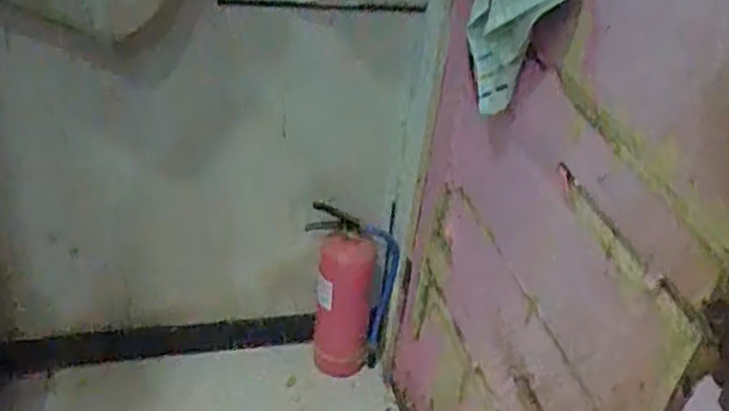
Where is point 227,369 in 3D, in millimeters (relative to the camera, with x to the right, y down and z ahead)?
(-308, 367, 1616)

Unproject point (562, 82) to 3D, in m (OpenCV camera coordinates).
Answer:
(0.258, -0.159, 0.934)

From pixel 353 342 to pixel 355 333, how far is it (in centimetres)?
2.4

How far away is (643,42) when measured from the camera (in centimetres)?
78.4

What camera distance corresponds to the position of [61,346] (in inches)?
61.59

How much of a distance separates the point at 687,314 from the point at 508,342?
40.6cm

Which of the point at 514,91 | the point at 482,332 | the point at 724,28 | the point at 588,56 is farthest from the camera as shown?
the point at 482,332

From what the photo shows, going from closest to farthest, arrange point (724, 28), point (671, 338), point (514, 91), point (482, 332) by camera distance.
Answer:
point (724, 28), point (671, 338), point (514, 91), point (482, 332)

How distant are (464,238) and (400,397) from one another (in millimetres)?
482

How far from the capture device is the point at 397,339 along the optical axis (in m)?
1.576

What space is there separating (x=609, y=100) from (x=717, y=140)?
0.168m

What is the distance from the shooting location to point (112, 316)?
5.197 feet

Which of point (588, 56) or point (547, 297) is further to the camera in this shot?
point (547, 297)

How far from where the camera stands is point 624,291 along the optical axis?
0.848 metres

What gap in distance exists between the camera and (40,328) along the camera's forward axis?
1.521m

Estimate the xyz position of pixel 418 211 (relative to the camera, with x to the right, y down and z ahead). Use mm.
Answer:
(107, 12, 1434)

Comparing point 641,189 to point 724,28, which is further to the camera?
point 641,189

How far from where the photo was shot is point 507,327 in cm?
112.4

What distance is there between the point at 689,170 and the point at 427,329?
2.770ft

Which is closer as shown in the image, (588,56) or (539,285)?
(588,56)

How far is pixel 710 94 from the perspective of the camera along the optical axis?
70.7cm

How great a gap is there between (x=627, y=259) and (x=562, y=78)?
0.251 metres

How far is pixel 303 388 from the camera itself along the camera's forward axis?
1.613 meters
